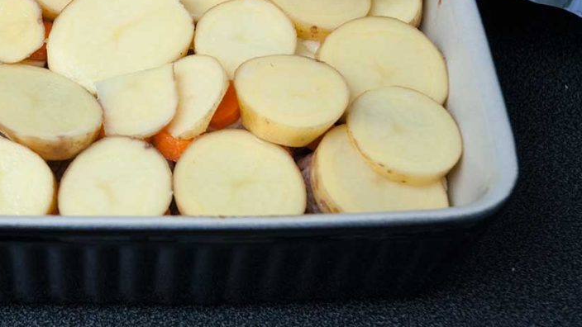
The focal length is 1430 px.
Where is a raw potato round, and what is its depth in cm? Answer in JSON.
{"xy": [120, 29], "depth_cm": 63.6}
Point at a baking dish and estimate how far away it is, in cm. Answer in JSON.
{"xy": [145, 241], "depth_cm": 54.3}
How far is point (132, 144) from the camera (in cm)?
59.0
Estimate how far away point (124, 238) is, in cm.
54.0
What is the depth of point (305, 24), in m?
0.649
